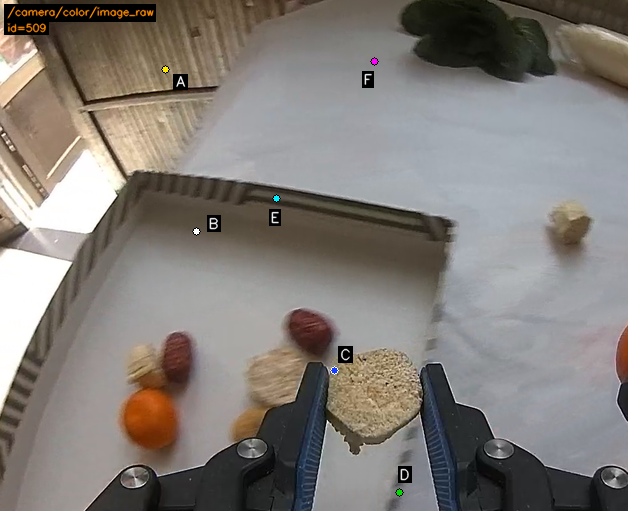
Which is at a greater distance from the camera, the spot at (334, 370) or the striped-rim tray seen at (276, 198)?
The striped-rim tray seen at (276, 198)
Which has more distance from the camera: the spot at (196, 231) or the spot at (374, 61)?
The spot at (374, 61)
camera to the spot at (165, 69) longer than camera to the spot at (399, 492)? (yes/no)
Yes
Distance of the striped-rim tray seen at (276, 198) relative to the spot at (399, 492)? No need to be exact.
17 cm
